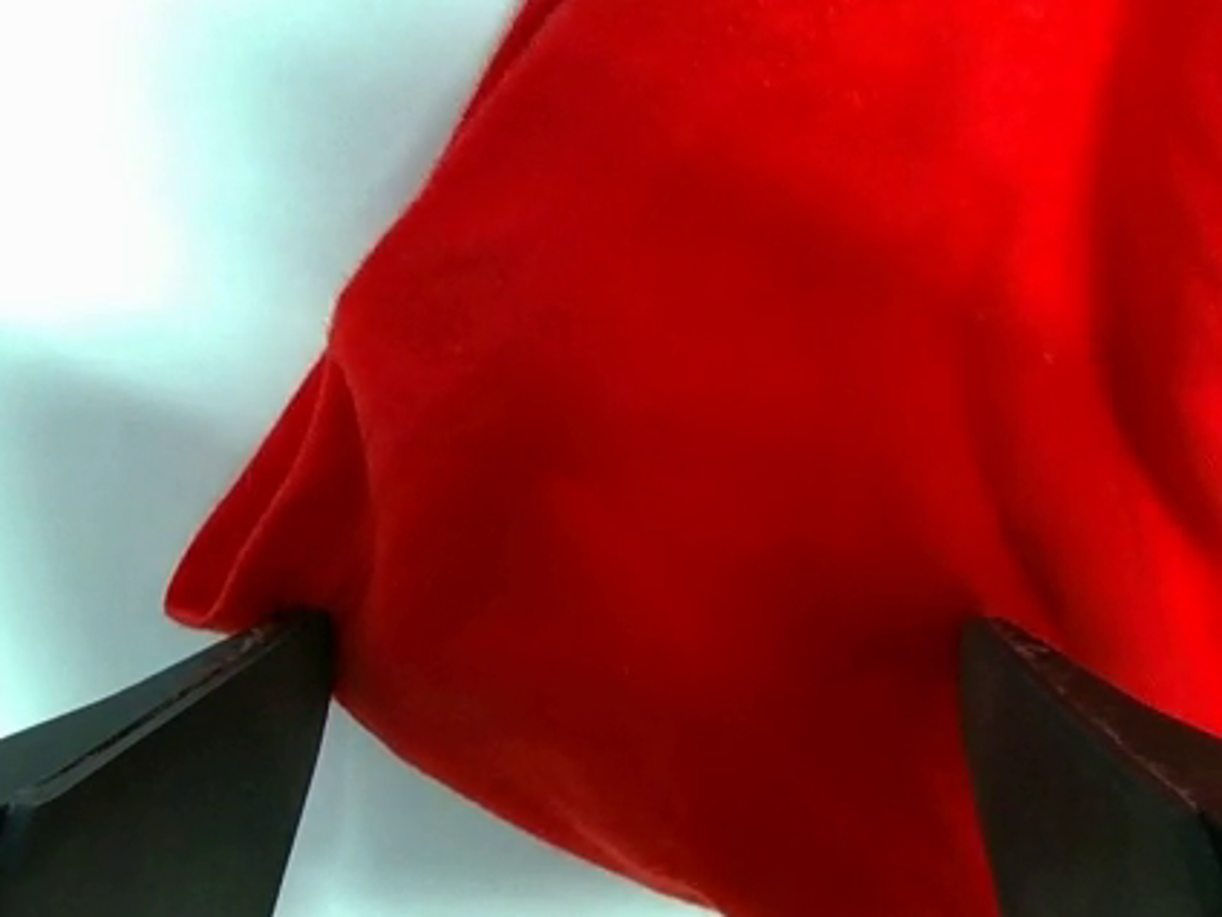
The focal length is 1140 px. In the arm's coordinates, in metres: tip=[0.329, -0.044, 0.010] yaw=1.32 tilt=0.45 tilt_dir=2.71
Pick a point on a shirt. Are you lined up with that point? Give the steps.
Shirt: at (929, 330)
Going straight down, the gripper lands at: (635, 639)
Error right in the image ≈ 0.035 m
Error up in the image ≈ 0.042 m
Image right, in the arm's axes = (cos(yaw), sin(yaw)) = (cos(1.32), sin(1.32)) = (0.248, 0.969)
Image up, in the arm's axes = (-sin(yaw), cos(yaw)) = (-0.969, 0.248)
Move = error right · image right + error up · image up = 0.035 · (0.248, 0.969) + 0.042 · (-0.969, 0.248) = (-0.032, 0.044) m
Goal = tip + move = (0.329, -0.044) + (-0.032, 0.044) = (0.297, 0.000) m
Length of the move = √((-0.032)² + 0.044²) = 0.054 m
Lined up (within 0.02 m)? 0.054 ≥ 0.02, so no
